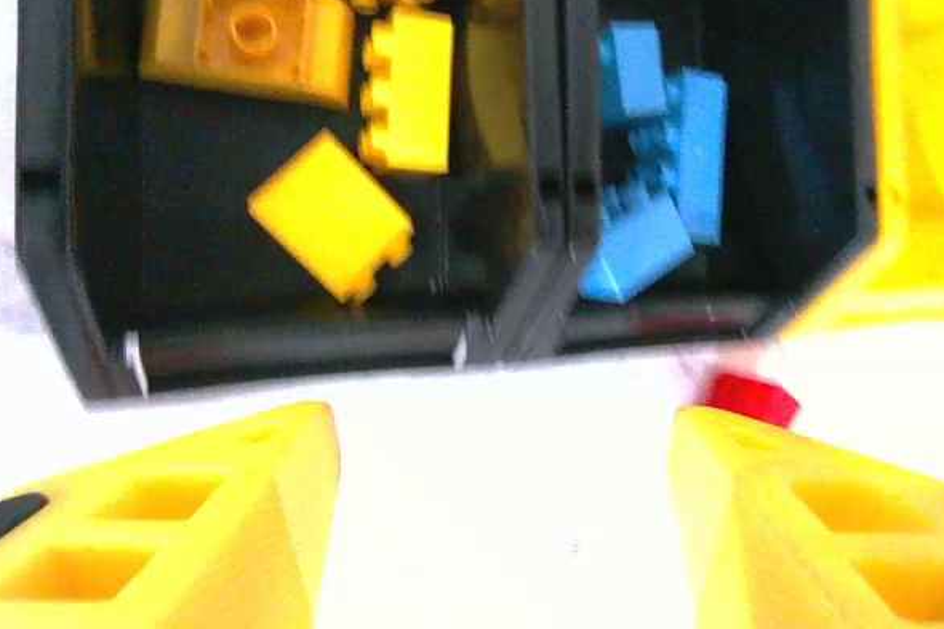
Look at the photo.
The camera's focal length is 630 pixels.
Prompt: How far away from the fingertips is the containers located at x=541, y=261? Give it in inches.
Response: 3.0 in

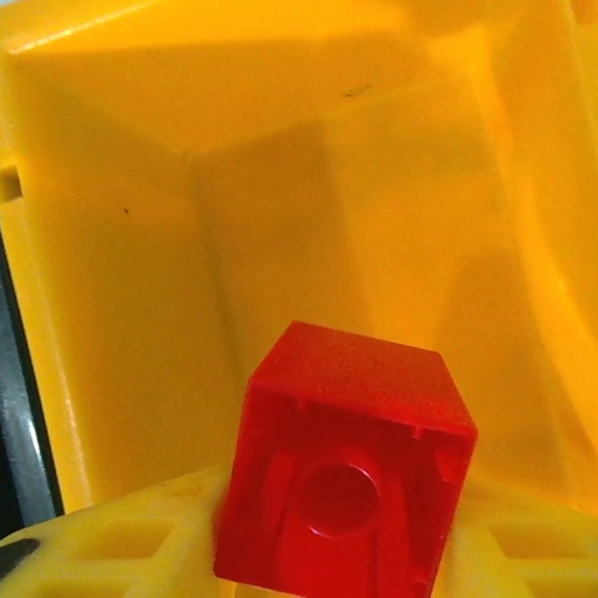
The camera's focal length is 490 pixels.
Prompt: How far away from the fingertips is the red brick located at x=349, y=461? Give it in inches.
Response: 1.1 in

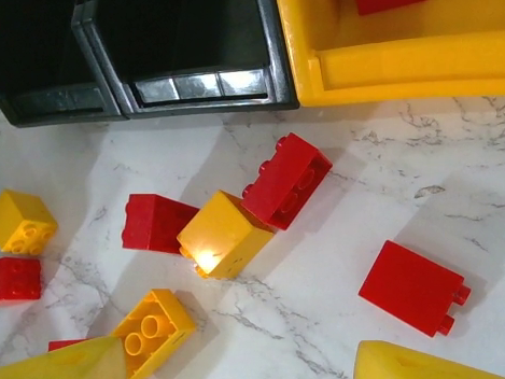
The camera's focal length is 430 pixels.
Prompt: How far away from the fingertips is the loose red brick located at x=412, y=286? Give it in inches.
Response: 5.3 in

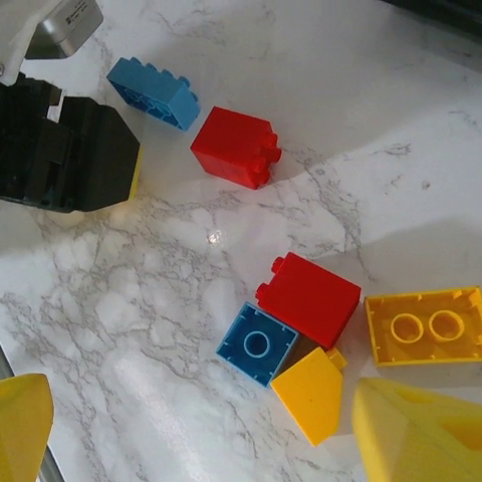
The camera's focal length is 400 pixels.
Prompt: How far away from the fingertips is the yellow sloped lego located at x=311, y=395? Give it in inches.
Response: 3.9 in

